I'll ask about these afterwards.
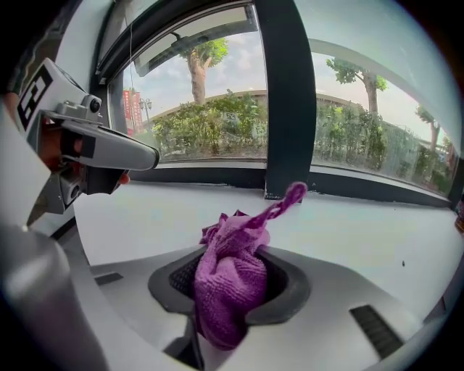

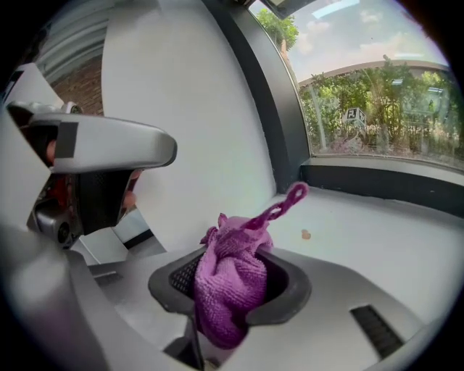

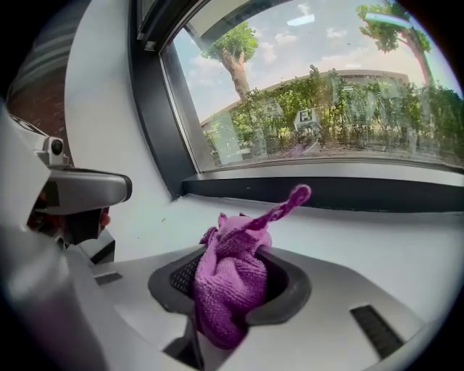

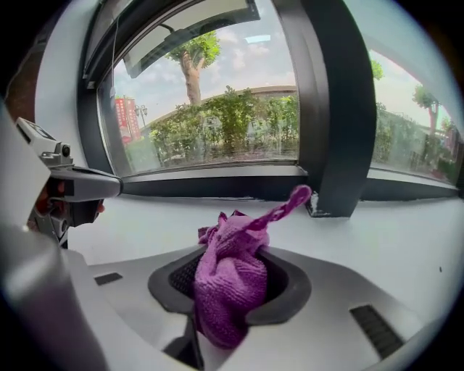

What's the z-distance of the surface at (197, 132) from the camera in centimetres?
26.6 centimeters.
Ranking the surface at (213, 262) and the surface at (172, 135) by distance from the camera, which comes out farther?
The farther one is the surface at (172, 135).
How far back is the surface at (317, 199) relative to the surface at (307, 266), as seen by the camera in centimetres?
7.5 centimeters.
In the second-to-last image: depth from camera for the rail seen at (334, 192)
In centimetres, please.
Roughly 11.8 centimeters from the viewpoint.
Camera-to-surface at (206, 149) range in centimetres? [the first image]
Depth: 34.5 centimeters.
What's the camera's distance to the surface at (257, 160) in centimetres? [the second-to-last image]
Depth: 27.0 centimeters.
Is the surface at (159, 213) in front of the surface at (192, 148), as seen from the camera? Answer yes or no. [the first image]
yes
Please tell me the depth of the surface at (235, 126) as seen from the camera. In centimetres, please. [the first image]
The camera is 28.9 centimeters from the surface at (235, 126).
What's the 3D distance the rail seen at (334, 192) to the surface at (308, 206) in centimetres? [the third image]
My estimate is 4.5 centimeters.
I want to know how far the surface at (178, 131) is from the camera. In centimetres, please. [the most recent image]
Estimated at 27.6 centimeters.
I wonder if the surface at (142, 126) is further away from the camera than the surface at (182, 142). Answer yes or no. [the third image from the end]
no
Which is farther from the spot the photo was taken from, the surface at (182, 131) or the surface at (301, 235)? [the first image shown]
the surface at (182, 131)
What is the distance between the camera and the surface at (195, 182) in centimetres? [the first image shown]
Around 30.0 centimeters.
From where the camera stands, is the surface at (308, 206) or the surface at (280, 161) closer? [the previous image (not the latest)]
The nearer one is the surface at (308, 206).
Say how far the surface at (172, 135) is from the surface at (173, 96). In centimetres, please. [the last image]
11.2 centimeters
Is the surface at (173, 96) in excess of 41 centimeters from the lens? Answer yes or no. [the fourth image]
no
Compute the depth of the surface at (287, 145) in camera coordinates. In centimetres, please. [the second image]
Its depth is about 18.4 centimeters.
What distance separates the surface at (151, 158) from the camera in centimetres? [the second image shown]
The camera is 5.6 centimeters from the surface at (151, 158).
